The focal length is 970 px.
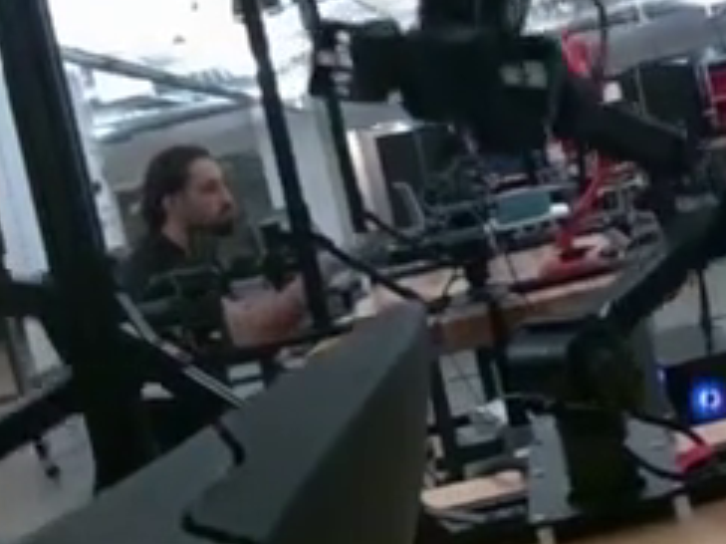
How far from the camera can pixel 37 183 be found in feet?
2.591

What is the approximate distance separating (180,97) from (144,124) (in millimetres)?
235

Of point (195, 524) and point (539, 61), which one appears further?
point (539, 61)

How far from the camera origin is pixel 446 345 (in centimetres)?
197.9

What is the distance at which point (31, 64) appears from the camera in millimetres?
781

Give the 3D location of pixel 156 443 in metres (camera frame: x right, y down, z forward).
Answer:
(-0.154, 0.131, 0.812)

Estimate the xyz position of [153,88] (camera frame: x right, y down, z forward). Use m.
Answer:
(-1.068, -0.975, 5.299)

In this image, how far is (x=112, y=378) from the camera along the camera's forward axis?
80.4 centimetres

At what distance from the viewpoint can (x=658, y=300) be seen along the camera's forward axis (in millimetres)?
794

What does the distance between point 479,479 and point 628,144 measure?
1.127 ft

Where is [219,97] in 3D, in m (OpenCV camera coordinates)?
(-0.743, -0.945, 5.359)

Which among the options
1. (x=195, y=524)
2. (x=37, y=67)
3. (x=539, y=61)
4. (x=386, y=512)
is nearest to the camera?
(x=195, y=524)

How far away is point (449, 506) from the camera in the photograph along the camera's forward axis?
841mm

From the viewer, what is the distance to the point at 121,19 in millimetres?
5059

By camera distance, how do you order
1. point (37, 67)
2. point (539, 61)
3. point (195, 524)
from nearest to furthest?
1. point (195, 524)
2. point (539, 61)
3. point (37, 67)

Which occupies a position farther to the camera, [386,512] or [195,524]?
[386,512]

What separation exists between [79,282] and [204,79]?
469.7cm

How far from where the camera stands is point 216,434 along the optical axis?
77mm

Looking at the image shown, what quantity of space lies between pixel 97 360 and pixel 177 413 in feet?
0.252

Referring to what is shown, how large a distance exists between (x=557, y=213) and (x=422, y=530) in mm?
1824

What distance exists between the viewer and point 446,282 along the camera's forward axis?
2.257m

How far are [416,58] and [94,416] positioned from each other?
38.0cm
